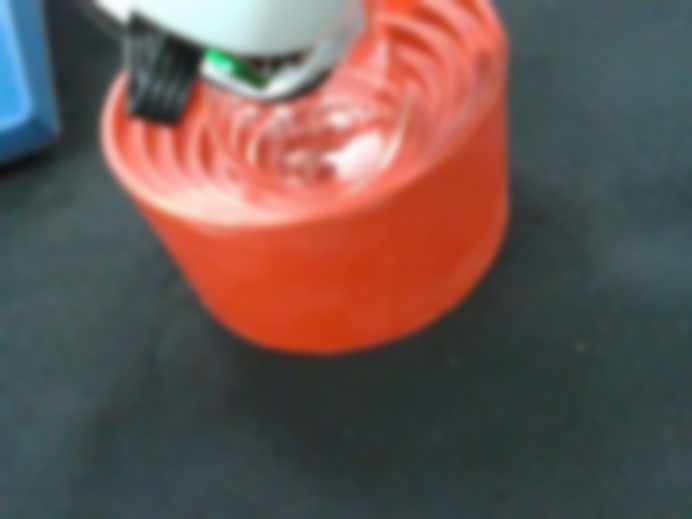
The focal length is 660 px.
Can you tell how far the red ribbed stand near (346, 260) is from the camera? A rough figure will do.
0.13 m.
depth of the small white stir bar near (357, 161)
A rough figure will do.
0.15 m.
